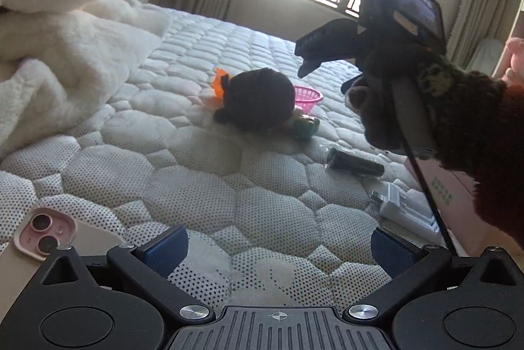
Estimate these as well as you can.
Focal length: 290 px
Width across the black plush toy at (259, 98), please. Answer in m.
0.081
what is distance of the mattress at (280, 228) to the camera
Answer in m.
0.217
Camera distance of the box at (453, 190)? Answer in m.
0.313
